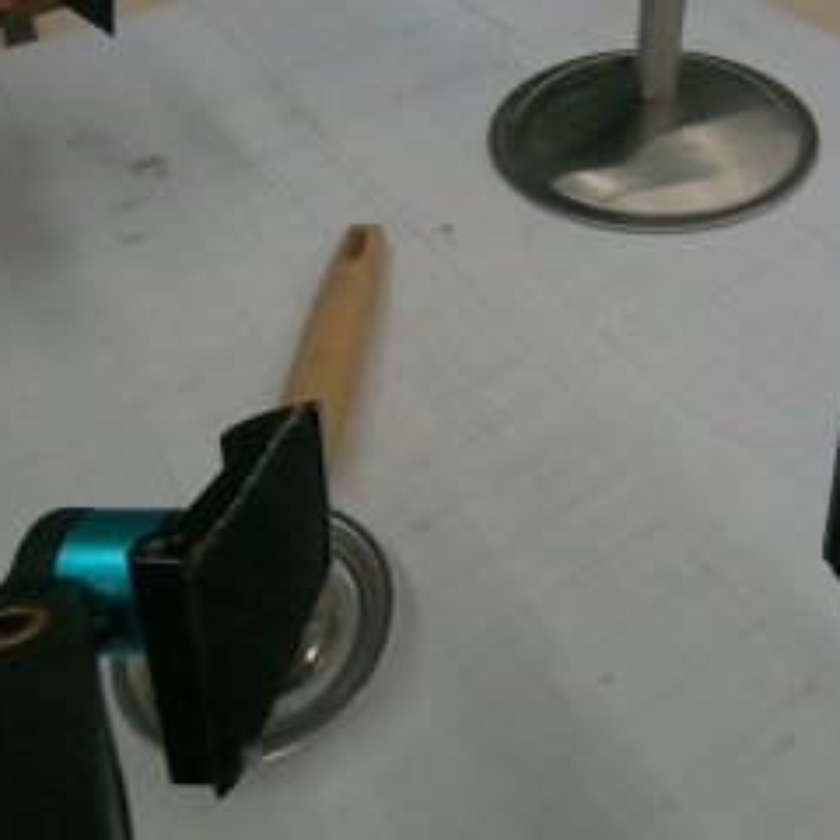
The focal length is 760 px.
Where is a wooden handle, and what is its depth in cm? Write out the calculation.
Location: (337, 323)
Edge pixels: (307, 334), (361, 348)
Span in the image = sqrt((361 - 307)**2 + (348 - 334)**2) = 56 px
Physical span ~ 1.9 cm
Depth = focal length * physical span / span in the image = 760 * 1.9 / 56 = 25.8 cm
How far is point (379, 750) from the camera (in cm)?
18.6
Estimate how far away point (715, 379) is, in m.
0.253
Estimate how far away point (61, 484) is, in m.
0.244
